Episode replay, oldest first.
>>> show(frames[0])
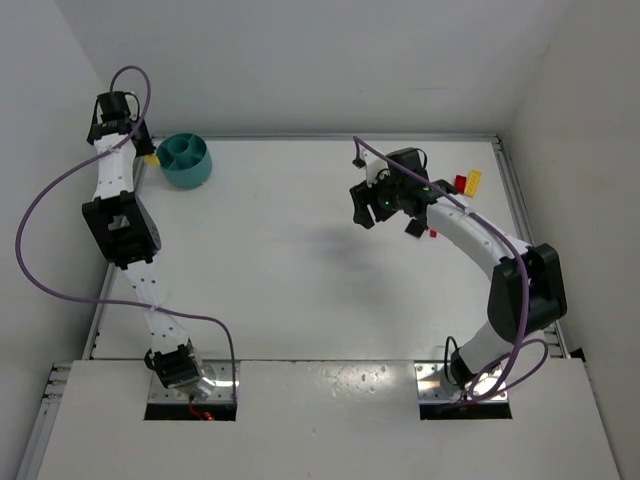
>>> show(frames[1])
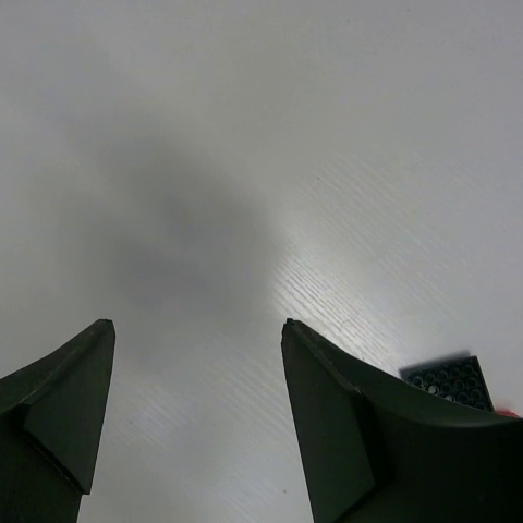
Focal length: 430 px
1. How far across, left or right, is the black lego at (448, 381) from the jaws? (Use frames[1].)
right by 0.164 m
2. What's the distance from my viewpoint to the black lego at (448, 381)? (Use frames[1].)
about 0.281 m
